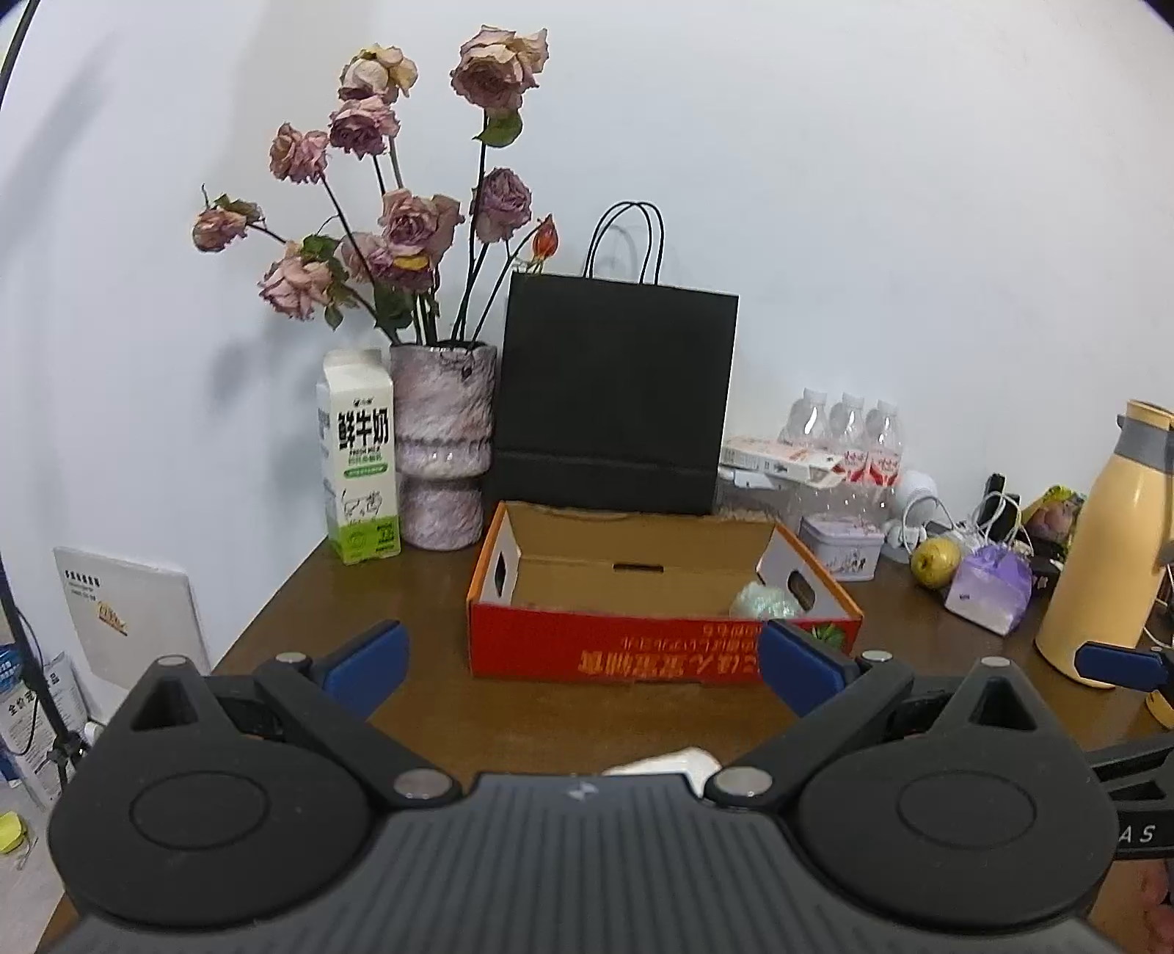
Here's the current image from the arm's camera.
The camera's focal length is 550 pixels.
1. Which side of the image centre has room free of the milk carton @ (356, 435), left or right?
right
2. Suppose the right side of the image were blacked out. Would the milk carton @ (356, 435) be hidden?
no
